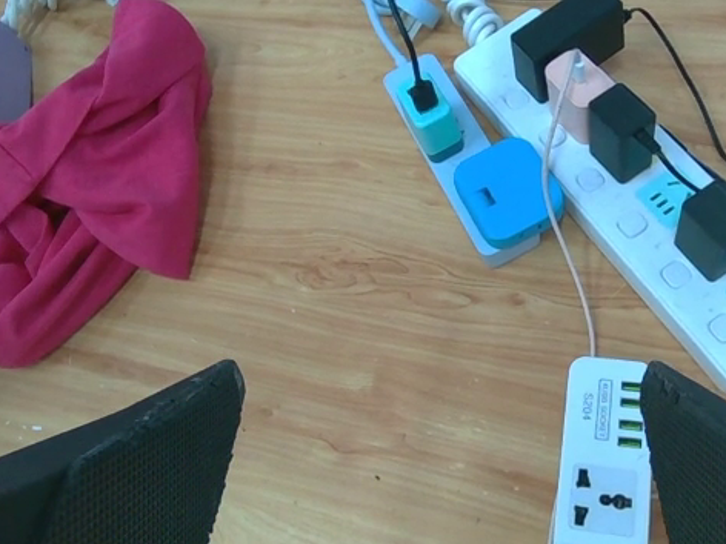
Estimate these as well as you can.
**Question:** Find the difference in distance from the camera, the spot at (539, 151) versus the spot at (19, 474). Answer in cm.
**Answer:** Approx. 34.2 cm

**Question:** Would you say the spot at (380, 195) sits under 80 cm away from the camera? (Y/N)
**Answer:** Y

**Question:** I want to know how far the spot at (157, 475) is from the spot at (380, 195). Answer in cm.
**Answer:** Approx. 39.4 cm

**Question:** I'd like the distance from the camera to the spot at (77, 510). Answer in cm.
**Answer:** Approx. 9.3 cm

